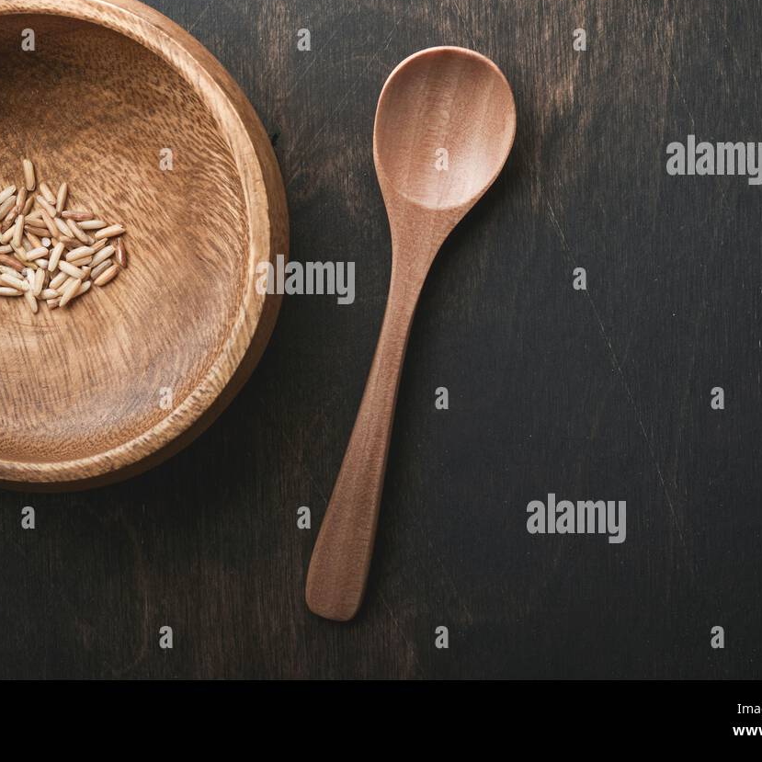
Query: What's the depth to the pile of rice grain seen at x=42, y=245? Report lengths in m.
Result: 0.316 metres
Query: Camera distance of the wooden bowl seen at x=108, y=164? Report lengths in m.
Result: 0.316 metres
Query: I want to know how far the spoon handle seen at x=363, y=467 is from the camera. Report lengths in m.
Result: 0.314 metres
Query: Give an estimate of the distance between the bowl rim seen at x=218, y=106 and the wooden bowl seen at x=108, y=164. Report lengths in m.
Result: 0.040 metres
